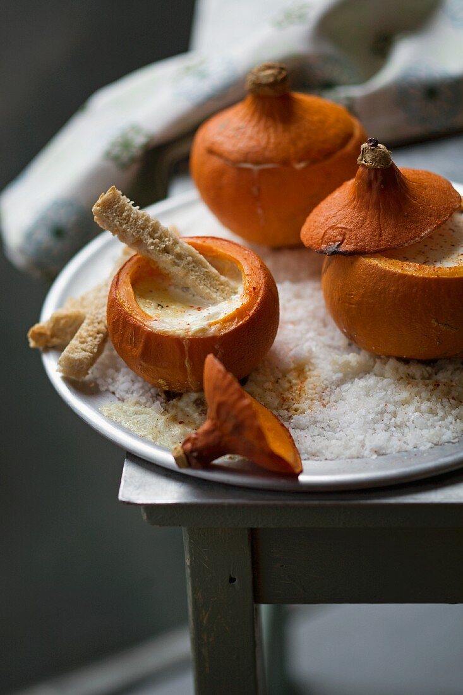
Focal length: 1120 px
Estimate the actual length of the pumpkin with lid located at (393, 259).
119 millimeters
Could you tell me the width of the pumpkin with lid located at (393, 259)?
78 millimeters
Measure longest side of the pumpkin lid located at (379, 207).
86 millimeters
